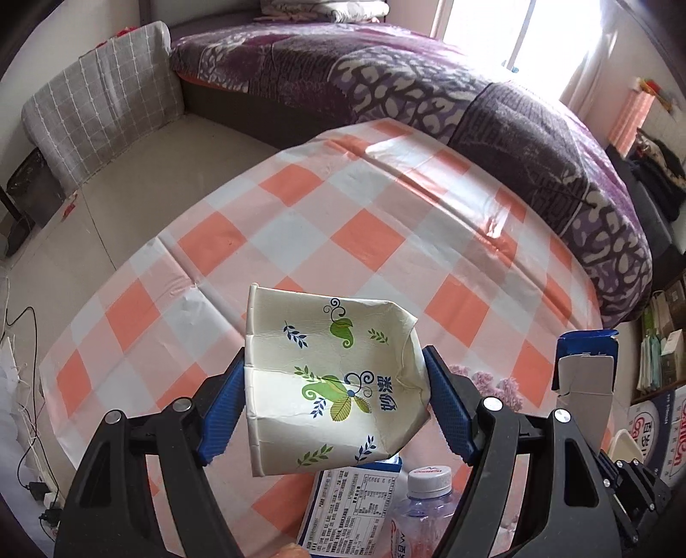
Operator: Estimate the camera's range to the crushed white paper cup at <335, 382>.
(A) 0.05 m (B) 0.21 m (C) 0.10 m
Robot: (C)
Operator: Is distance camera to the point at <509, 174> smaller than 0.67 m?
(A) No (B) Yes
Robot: (B)
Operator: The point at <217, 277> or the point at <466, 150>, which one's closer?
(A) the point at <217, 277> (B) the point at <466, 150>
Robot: (A)
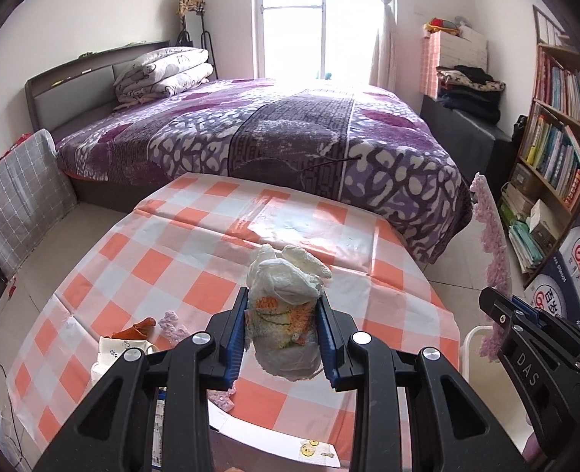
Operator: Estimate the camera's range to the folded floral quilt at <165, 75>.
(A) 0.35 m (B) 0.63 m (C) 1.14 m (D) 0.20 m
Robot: (C)
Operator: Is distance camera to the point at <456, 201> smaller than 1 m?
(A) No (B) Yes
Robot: (B)
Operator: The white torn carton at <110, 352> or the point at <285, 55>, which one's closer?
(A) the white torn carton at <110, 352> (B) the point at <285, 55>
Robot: (A)
